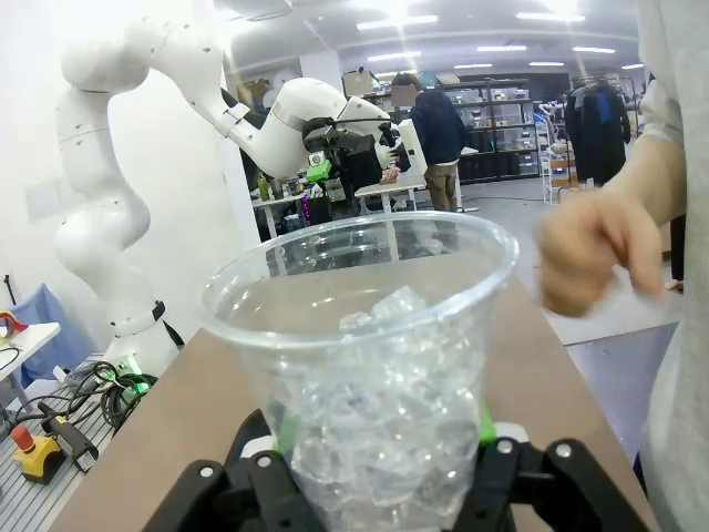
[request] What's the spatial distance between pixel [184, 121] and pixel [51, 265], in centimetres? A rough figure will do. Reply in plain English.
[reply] Around 130cm, point to point.
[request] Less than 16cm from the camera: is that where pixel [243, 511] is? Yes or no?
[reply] Yes.
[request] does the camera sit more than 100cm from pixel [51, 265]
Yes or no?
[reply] Yes.
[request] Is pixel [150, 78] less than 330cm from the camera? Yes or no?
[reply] Yes.
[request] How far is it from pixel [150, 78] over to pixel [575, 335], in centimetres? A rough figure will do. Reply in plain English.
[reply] Around 248cm, point to point.
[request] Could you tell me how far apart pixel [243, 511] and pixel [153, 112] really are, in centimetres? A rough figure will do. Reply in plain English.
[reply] About 194cm apart.
